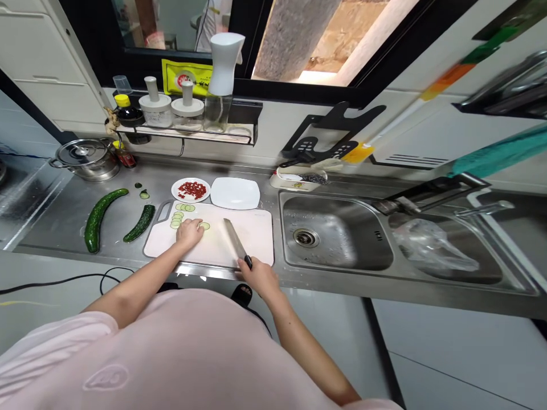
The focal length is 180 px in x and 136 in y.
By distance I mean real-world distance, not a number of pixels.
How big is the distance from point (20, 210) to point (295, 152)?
3.178ft

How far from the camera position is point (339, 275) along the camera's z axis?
61.6 centimetres

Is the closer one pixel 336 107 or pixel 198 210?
pixel 336 107

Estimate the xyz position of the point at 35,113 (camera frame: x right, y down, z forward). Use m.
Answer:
(-0.664, -0.362, 0.305)

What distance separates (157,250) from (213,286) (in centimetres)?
97.2

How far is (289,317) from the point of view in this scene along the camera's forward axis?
15.40 inches

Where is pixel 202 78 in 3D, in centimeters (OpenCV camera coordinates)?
(-15.7, -40.0, 39.2)

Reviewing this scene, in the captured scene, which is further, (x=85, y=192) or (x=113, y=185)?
(x=113, y=185)

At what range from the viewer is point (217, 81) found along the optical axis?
1.104ft

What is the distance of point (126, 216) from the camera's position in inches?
19.17

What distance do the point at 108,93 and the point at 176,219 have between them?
51.7cm

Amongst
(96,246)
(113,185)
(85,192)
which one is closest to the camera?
(96,246)

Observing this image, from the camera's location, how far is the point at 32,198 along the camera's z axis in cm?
38.1

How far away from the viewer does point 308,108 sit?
0.53 metres

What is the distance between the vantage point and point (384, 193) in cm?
93.3

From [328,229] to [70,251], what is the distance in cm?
103.1

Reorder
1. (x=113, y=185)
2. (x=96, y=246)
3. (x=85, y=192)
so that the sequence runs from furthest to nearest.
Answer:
(x=113, y=185) → (x=85, y=192) → (x=96, y=246)

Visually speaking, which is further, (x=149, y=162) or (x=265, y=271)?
(x=149, y=162)

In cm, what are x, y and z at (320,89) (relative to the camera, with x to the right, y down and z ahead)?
(12.1, -42.9, 58.9)

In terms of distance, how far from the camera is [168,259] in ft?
1.22

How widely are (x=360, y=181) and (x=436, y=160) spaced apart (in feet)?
0.65

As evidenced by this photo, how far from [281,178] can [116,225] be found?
2.032ft

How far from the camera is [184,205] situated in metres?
0.57
